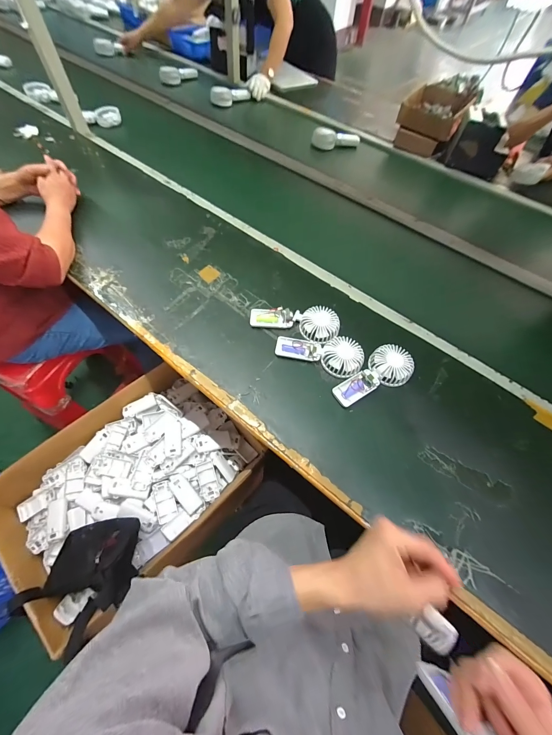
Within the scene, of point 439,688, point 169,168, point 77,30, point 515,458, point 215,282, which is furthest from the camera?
point 77,30

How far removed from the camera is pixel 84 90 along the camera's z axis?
3.306 ft

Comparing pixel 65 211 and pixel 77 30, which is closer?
pixel 65 211

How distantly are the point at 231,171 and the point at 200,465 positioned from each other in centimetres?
114.6

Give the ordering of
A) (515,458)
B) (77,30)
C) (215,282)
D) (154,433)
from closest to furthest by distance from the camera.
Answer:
(515,458) < (215,282) < (154,433) < (77,30)

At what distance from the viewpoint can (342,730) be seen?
0.33 meters

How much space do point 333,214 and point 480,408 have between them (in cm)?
83.8

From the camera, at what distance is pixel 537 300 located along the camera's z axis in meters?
0.82

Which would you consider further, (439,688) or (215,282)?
(215,282)

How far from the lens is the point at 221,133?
1.10 m

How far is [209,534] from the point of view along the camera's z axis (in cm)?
64.2

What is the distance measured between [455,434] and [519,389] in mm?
188

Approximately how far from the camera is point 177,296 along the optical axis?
0.67m

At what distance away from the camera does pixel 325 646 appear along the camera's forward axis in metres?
0.41

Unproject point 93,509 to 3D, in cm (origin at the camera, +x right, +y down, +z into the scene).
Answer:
(-43.9, 34.2, 68.6)

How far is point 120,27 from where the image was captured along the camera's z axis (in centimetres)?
159.6

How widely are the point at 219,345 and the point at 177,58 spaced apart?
162.8 centimetres

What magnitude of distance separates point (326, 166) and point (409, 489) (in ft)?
4.05

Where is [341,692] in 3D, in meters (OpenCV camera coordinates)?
(0.085, 0.424, 0.371)

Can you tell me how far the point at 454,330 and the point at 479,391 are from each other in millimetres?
655

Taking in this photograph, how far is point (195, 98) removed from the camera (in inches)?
47.57

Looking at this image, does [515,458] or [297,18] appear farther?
[297,18]

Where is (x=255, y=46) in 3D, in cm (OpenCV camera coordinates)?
(-8.8, -140.9, 124.8)
